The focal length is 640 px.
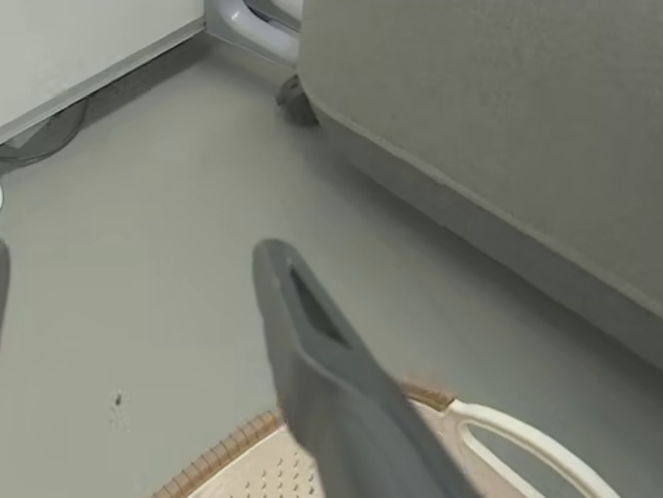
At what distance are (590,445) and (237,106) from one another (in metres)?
0.49

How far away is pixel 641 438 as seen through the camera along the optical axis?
0.56m

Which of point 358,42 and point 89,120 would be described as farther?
point 89,120

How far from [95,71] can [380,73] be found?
13.09 inches

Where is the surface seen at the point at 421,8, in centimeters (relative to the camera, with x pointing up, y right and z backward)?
(17.1, 6.2, -47.6)

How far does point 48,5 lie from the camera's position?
577mm

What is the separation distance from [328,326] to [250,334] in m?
0.50

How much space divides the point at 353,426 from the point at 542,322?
57.7 centimetres

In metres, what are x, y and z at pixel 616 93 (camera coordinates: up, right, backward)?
(0.091, 0.160, -0.420)

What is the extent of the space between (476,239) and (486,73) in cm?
16.0

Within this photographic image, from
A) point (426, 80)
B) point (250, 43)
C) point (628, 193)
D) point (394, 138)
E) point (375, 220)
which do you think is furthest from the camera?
point (250, 43)

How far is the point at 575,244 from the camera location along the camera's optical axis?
49.6 centimetres

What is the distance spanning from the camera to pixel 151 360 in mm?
548

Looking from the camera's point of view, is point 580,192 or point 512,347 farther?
point 512,347

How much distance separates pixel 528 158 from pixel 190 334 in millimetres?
302

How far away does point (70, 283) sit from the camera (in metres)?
0.59

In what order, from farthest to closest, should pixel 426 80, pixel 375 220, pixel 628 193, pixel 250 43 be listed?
pixel 250 43 → pixel 375 220 → pixel 426 80 → pixel 628 193

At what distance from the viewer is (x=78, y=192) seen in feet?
2.18

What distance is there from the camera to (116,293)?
58.8 centimetres

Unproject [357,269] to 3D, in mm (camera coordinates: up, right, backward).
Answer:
(-18, 23, -639)

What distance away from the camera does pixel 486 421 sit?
36.9 cm

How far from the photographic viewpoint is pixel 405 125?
0.54 metres

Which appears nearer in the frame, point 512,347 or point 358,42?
point 358,42
